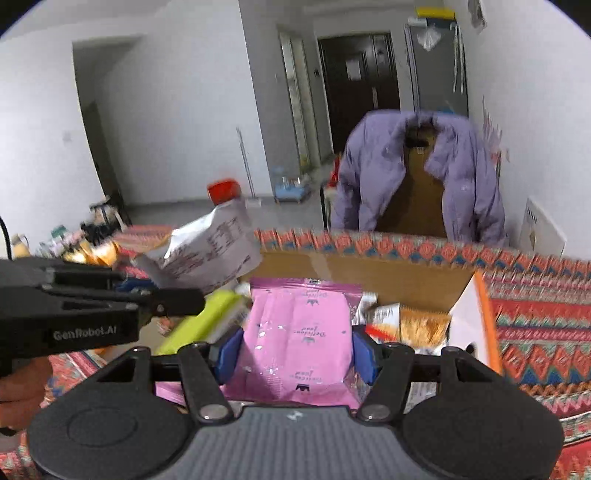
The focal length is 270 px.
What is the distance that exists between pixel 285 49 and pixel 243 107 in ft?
4.106

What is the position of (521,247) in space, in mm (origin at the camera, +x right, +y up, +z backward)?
(1055, 89, -970)

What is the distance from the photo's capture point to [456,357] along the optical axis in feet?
0.259

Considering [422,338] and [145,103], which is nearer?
[422,338]

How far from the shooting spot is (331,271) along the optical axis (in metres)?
0.317

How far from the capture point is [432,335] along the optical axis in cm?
25.0

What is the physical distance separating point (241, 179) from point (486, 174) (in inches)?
97.23

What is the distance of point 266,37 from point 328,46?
175.3cm

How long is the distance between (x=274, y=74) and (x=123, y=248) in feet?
9.042

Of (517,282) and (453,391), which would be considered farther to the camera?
(517,282)

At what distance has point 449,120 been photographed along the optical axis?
0.742m

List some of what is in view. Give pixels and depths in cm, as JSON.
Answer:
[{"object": "pink packet", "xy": [299, 332], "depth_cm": 12.8}]

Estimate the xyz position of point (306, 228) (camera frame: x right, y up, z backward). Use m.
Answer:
(0.078, 0.314, -2.215)

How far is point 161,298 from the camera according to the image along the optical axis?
146 millimetres

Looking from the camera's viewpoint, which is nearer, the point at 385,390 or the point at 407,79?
the point at 385,390

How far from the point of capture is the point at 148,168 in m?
3.135

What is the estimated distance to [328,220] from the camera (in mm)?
1483

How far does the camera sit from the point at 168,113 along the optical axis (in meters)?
2.555
